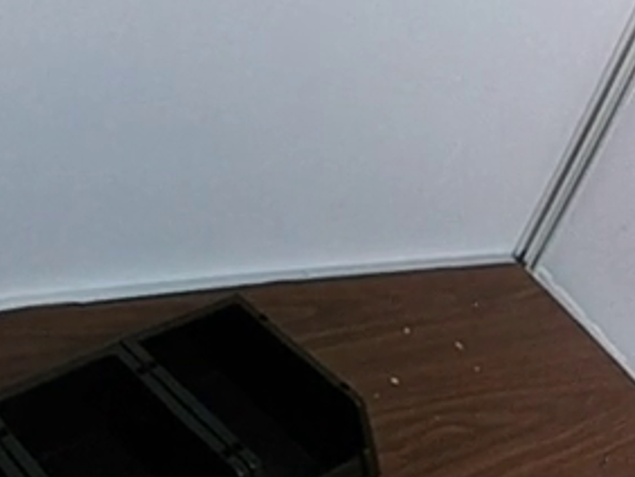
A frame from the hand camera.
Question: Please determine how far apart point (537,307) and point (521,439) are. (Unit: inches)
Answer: approximately 10.2 in

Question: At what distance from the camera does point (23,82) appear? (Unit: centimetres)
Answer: approximately 56.5 cm

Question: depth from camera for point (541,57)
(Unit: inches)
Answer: approximately 32.8 in

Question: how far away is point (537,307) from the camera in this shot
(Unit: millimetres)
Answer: approximately 909 mm

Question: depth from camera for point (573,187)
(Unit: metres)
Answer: approximately 0.976 m

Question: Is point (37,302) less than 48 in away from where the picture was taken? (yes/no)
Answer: yes

